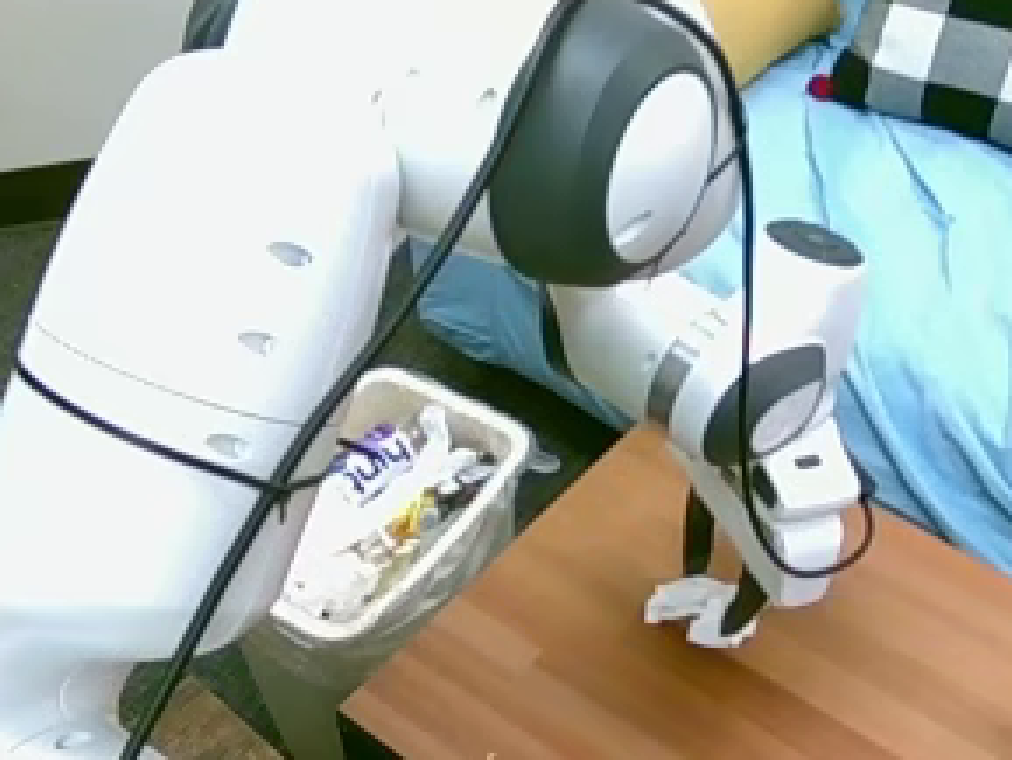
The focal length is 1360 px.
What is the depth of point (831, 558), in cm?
95.6
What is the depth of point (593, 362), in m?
0.88
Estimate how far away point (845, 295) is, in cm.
87.5
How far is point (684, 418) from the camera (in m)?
0.85
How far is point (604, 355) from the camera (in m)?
0.87
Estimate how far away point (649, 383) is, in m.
0.86
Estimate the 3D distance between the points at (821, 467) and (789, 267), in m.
0.15
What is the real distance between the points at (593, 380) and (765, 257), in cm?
13.4
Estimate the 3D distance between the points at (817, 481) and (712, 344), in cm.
15.2
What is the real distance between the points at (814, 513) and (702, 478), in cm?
14.2
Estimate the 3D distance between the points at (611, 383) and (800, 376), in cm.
12.0
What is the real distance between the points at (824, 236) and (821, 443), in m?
0.15
